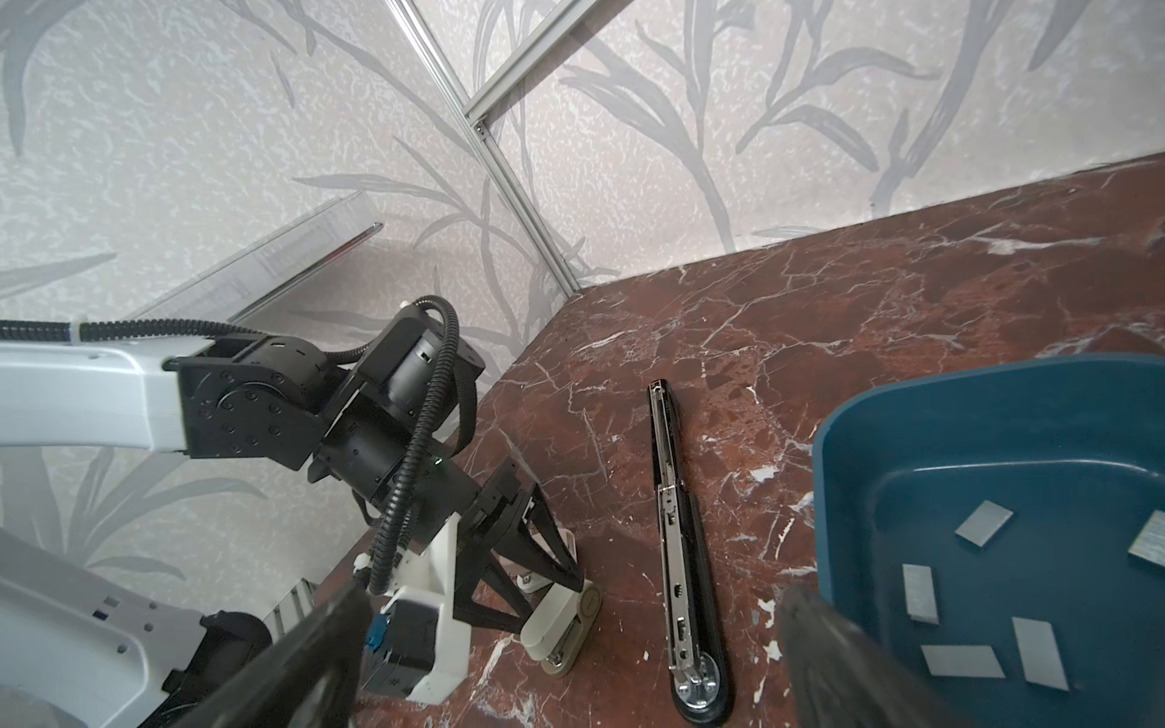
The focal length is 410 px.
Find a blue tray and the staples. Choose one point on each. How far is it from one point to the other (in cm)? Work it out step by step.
Blue tray: pixel (977, 410), depth ≈ 23.8 cm
Staples: pixel (983, 523), depth ≈ 22.8 cm
Offset across the image ≈ 5.8 cm
Depth offset = 23.8 - 22.8 = 1.0 cm
Straight-line distance = √(offset across the image² + depth offset²) = √(5.8² + 1.0²) = 5.9 cm
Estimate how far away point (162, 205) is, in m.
0.553
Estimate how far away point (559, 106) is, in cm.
70.4
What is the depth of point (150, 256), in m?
0.545
